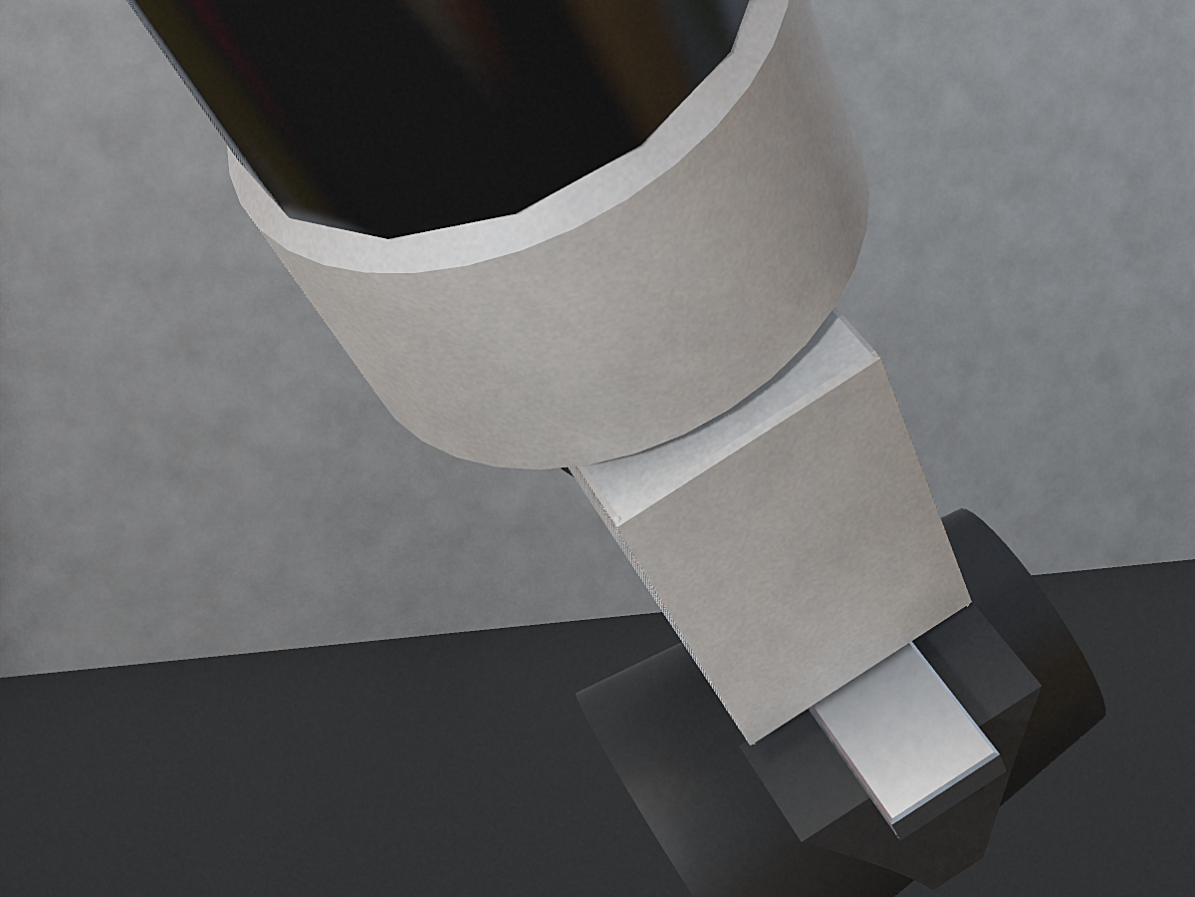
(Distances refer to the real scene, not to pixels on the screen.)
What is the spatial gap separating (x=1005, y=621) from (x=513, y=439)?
13.3cm

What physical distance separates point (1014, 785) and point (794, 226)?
155mm

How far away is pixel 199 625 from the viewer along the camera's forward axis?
9.406ft

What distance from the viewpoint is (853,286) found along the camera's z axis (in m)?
2.968

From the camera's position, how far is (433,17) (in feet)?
0.571

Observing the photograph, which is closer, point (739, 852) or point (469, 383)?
point (469, 383)

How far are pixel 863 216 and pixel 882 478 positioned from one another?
1.33 inches

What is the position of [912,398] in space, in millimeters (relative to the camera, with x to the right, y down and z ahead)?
(524, -84, 3068)

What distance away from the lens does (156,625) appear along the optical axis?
9.344 ft

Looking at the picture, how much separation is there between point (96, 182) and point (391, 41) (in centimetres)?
253.7

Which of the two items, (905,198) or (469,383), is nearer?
(469,383)

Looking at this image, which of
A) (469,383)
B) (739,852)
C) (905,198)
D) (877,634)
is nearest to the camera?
(469,383)

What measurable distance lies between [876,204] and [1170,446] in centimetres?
74.8

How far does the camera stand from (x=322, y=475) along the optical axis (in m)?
2.836

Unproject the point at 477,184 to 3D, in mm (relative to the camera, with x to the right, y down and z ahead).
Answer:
(-12, -27, 190)

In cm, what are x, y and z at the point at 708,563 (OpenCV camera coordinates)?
(1.4, 1.4, 23.2)

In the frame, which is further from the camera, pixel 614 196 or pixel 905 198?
pixel 905 198

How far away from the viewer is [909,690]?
0.850 ft

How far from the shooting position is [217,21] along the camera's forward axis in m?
0.178

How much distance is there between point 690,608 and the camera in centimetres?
23.6

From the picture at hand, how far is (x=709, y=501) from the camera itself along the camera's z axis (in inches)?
8.84

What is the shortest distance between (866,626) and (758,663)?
0.017 metres

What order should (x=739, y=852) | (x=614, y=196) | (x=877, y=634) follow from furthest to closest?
(x=739, y=852) > (x=877, y=634) > (x=614, y=196)
